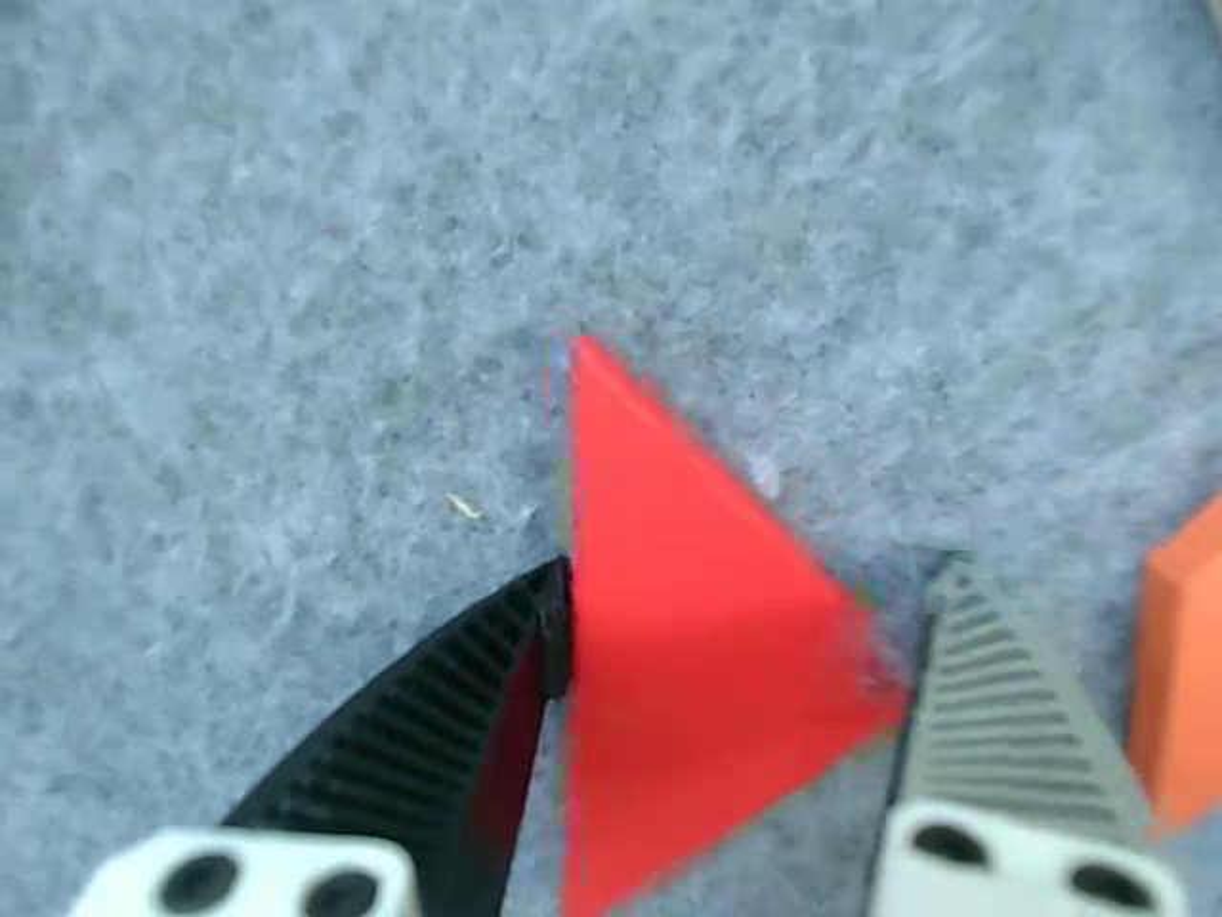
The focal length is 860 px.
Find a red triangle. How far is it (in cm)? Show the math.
Pixel: (718, 692)
Opposite edges: (574, 627), (863, 631)
Span in the image = √((863 - 574)² + (631 - 627)²) = 289 px
Physical span ≈ 4.3 cm
Distance = focal length × physical span / span in the image = 860 × 4.3 / 289 = 12.8 cm
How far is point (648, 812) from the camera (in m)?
0.139
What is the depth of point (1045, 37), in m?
0.112
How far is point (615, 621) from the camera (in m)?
0.127
